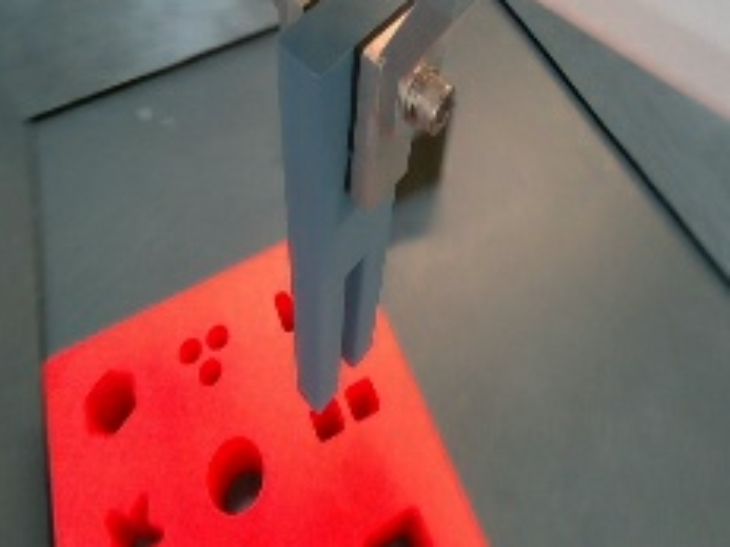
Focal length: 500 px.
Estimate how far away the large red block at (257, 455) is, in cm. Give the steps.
Actual size ≈ 24.5 cm
Edges: (51, 469), (442, 444)
Apparent size = √((442 − 51)² + (469 − 444)²) = 392 px
Depth = focal length × actual size / apparent size = 500 × 24.5 / 392 = 31.2 cm
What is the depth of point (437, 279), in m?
0.42
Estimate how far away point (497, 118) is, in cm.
49.5
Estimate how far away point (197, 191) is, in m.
0.47
